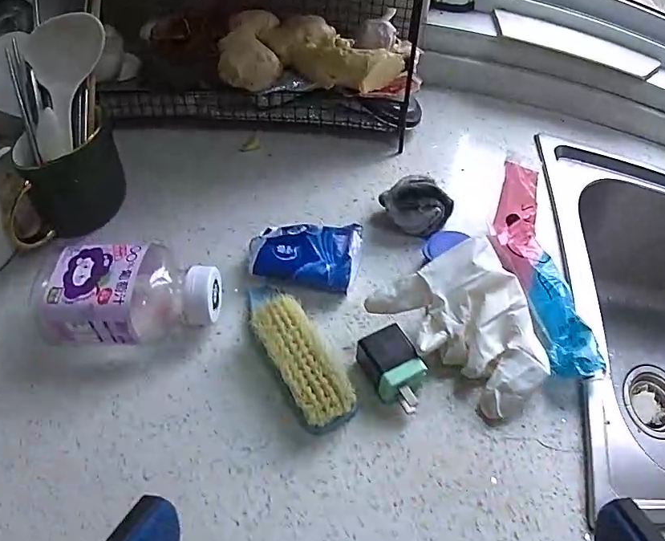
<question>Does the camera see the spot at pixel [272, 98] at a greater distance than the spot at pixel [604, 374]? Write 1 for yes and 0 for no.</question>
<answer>1</answer>
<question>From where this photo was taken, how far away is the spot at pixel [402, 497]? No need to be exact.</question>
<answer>It's roughly 26 cm from the lens.</answer>
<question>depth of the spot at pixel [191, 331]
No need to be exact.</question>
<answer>I'd estimate 34 cm.</answer>
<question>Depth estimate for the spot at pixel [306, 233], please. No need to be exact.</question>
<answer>Maybe 37 cm.</answer>
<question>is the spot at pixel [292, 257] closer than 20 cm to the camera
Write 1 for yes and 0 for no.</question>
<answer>0</answer>
